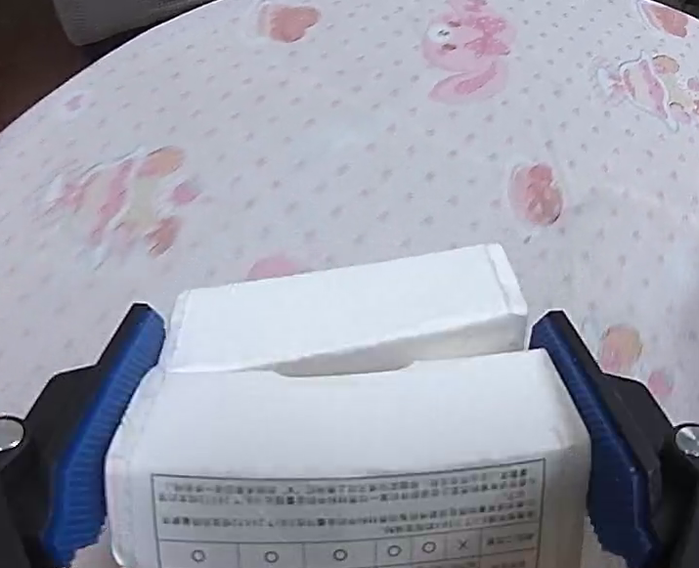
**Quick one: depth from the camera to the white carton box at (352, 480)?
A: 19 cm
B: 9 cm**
B

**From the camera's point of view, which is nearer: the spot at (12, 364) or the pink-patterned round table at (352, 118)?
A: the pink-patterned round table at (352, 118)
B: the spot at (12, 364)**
B

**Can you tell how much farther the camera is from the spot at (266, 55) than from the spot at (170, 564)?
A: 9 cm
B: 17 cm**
B

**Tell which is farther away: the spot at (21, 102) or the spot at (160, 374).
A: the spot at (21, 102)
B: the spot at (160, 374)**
A

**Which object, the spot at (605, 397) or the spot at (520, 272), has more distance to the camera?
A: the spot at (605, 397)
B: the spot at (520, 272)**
B

